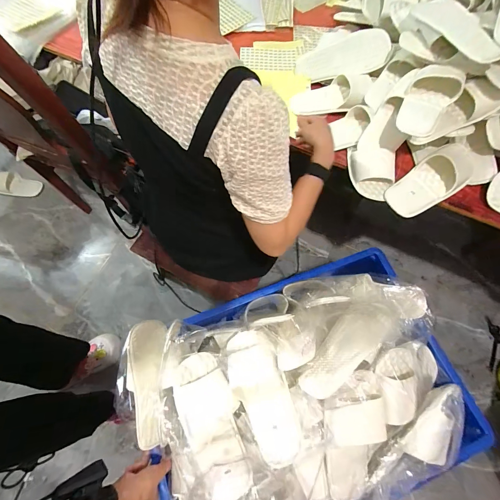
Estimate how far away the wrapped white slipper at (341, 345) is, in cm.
53.5
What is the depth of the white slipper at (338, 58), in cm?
73.9
